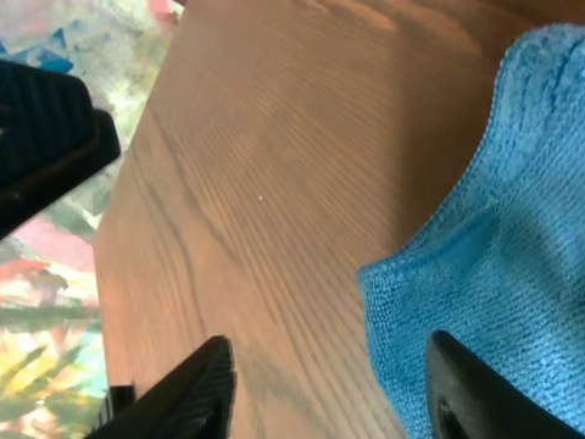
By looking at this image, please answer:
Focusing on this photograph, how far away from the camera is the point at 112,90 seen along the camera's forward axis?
80.7cm

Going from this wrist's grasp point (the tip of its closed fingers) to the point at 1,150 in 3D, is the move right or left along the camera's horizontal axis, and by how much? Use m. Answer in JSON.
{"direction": "left", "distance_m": 0.065}

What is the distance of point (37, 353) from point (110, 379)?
31.51 inches

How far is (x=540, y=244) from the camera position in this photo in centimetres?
12.2

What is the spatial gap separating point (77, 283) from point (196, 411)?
108.6 centimetres

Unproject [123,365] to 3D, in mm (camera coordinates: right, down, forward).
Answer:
(-182, 158, 441)

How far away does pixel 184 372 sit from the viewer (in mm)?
75

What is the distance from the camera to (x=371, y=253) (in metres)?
0.196

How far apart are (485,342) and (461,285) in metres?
0.021

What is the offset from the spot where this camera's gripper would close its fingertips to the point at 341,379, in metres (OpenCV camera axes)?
(0.018, 0.045, 0.099)

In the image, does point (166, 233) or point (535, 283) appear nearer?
point (535, 283)

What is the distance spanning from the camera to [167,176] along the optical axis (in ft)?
1.521

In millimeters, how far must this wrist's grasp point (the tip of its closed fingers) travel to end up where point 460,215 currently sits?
80

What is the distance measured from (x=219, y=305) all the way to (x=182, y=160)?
0.640 ft

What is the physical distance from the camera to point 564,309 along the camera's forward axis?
11.3 cm

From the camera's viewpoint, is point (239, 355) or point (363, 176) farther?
point (239, 355)

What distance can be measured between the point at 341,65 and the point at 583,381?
0.209 meters

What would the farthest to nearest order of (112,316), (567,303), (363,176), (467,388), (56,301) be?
(56,301) → (112,316) → (363,176) → (567,303) → (467,388)

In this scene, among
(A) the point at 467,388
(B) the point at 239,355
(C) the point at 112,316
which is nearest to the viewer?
(A) the point at 467,388

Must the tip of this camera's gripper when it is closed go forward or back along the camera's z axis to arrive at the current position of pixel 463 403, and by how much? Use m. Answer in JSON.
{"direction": "back", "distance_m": 0.027}

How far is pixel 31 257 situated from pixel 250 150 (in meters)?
0.855

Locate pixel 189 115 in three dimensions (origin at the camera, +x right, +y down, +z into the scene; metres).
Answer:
(-0.114, -0.116, 0.449)

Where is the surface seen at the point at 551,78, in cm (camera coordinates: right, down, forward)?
(8.0, -4.3, 11.5)

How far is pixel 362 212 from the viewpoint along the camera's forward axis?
0.207 metres

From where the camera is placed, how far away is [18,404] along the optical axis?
1149 millimetres

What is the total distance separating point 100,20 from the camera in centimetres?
74.4

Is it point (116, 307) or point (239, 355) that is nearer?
point (239, 355)
